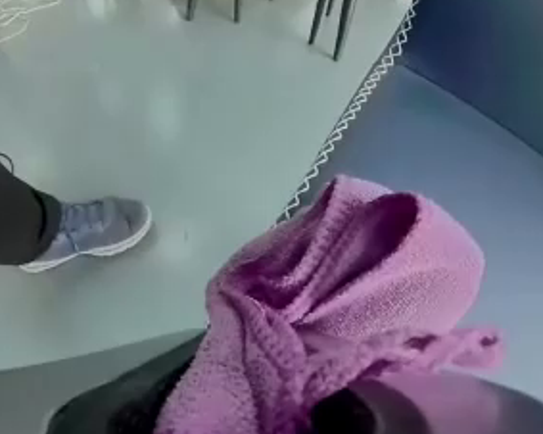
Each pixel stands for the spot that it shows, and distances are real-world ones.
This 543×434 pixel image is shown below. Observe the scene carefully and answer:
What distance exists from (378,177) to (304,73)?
88.4 cm

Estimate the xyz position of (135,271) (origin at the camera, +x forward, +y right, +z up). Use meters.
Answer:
(0.526, -0.263, -0.111)

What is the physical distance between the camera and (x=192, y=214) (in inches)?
23.97

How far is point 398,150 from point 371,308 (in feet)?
0.40

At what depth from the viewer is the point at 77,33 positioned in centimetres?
90.4

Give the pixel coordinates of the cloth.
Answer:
(319, 313)

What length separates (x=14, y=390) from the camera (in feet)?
1.21

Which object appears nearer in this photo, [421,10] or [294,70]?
[421,10]

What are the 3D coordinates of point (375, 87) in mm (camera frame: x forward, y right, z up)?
(209, 83, 100)

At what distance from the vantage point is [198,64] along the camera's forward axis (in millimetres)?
870

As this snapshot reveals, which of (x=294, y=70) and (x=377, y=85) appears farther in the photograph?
(x=294, y=70)

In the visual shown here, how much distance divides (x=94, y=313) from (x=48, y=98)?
71.3cm

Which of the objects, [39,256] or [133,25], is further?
[133,25]

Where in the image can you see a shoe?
(81,227)

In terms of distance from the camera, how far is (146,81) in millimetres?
797

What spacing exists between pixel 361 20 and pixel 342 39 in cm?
50.0

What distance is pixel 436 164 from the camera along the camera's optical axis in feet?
0.60

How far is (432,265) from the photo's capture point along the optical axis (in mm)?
99

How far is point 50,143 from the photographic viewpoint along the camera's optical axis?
2.091 feet
